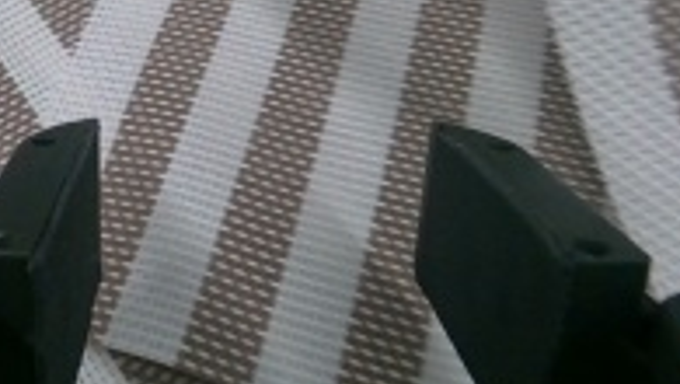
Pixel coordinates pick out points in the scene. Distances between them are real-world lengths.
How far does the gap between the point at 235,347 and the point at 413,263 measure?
30mm

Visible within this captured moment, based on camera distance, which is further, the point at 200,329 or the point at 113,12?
the point at 113,12

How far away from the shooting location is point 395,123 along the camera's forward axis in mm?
136

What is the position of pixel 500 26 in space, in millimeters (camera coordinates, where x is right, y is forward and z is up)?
(29, 147, 31)

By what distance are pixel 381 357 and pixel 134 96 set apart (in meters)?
0.062

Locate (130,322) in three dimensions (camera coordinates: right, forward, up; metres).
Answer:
(-0.030, 0.107, -0.019)

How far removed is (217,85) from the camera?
135 mm

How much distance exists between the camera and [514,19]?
148mm

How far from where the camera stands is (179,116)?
132mm

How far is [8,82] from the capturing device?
0.424 ft

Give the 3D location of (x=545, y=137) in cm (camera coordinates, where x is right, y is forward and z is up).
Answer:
(3.1, 12.7, 0.9)

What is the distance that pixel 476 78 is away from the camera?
0.465 ft

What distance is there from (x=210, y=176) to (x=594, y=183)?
0.059m

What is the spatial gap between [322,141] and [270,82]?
0.049ft

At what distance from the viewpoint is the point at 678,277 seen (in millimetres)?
111

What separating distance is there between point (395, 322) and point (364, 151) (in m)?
0.031

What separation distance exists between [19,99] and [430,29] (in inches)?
3.04

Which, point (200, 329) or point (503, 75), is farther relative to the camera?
point (503, 75)

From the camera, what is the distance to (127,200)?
12.4cm

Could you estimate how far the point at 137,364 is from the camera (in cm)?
10.7
